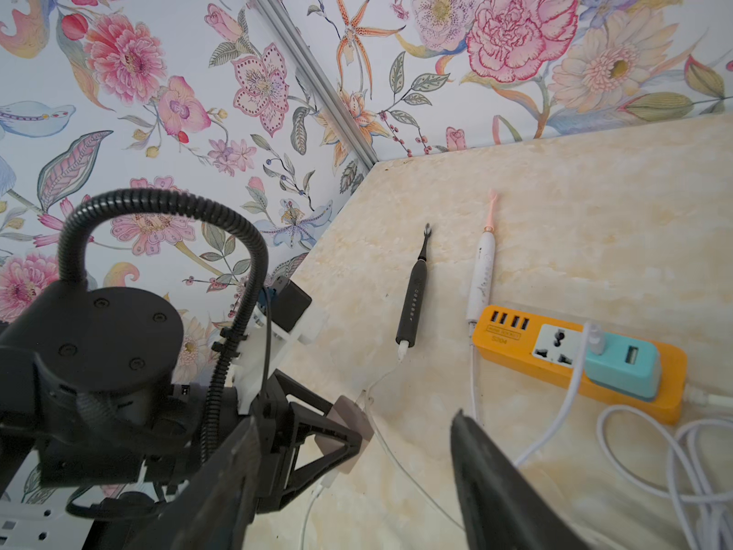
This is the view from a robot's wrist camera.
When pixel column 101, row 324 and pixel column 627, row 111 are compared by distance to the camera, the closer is pixel column 101, row 324.
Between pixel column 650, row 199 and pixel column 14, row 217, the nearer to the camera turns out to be pixel column 650, row 199.
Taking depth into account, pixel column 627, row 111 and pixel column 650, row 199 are 169 millimetres apart.
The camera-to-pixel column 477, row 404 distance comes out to 329 millimetres.
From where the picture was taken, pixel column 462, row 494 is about 93 millimetres away.
